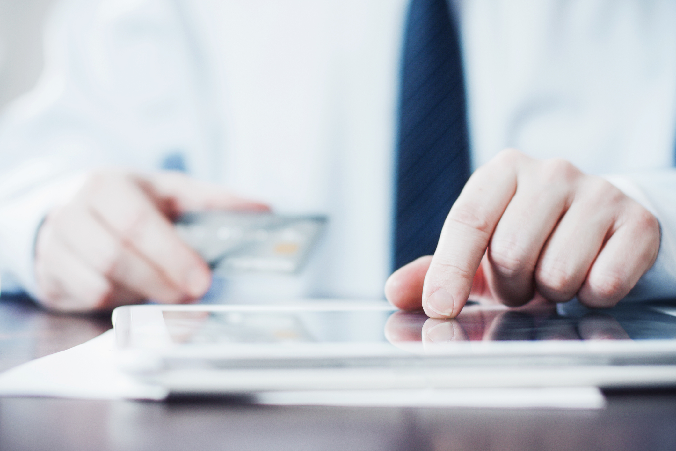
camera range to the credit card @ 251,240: 25.5cm
